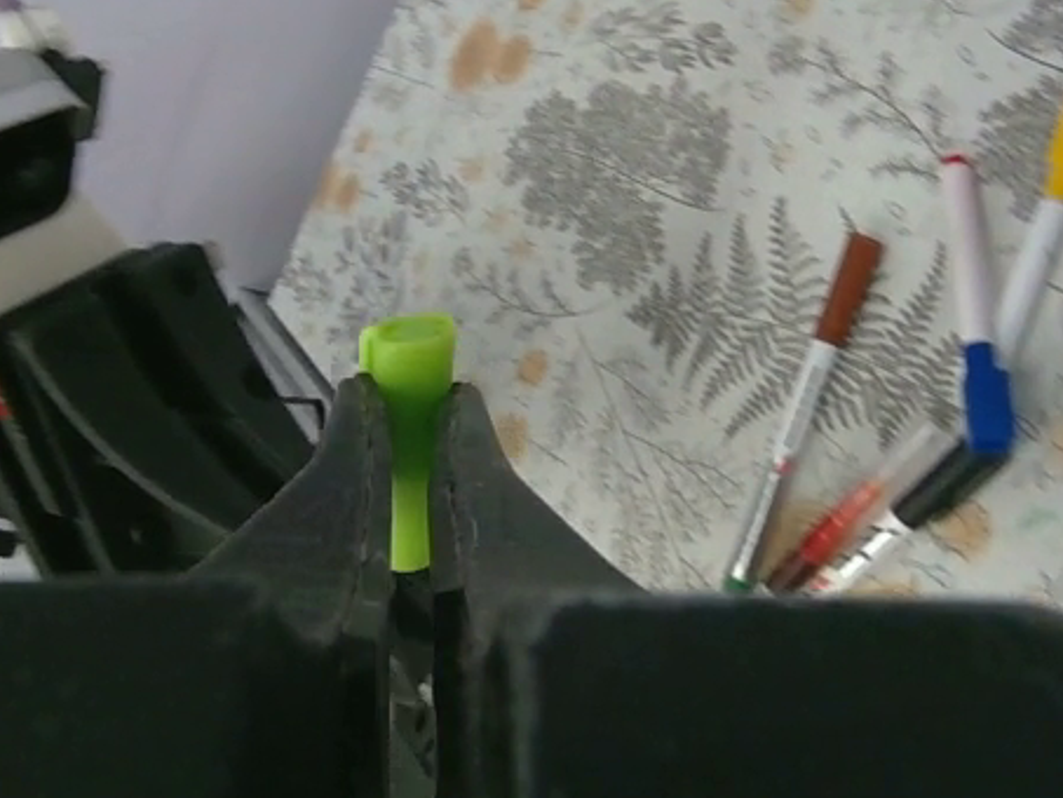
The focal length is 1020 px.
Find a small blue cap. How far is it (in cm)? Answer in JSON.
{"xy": [984, 381], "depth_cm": 30.7}
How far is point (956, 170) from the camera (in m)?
0.344
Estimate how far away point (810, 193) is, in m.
0.399
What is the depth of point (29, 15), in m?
0.266
